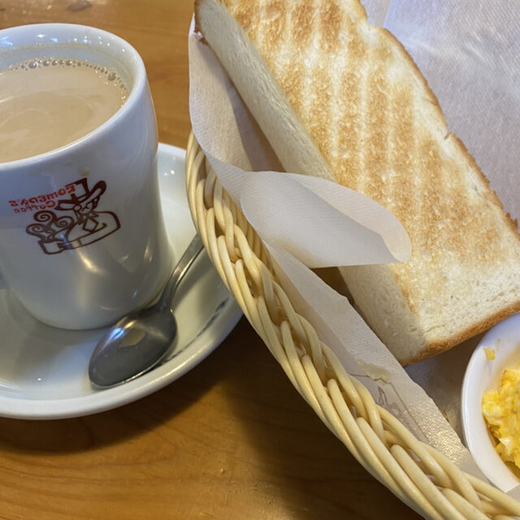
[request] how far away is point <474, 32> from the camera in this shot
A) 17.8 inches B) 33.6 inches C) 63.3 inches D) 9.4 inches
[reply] A)
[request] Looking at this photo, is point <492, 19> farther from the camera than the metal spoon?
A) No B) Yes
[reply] B)
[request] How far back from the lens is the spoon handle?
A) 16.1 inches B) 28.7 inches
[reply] A)
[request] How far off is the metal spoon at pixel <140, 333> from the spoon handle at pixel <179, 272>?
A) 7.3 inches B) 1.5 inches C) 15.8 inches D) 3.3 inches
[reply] B)
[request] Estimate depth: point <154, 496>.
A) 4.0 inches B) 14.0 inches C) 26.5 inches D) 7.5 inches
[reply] B)
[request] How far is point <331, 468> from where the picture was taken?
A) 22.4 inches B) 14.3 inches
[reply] B)
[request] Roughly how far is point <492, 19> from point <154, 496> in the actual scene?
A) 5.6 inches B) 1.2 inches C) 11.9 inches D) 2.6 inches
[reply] C)
